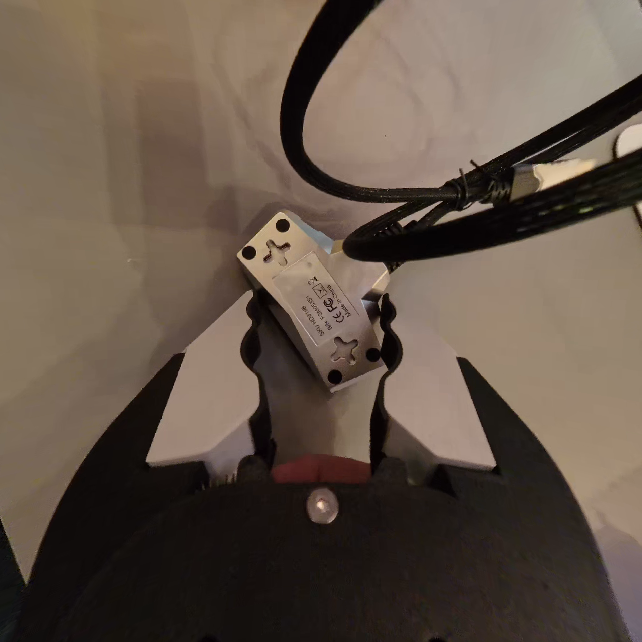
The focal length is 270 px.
Prompt: Estimate how far from the lens the silver plug located at (x=521, y=180) is. (Unit: m) No need to be exact. Number only.
Response: 0.12

Prompt: Need to know if the surface at (x=583, y=254) is further from the camera than the switch located at (x=312, y=305).
Response: yes

Prompt: Which is more close to camera, the surface at (x=31, y=206) or the surface at (x=576, y=268)?
Response: surface at (x=31, y=206)

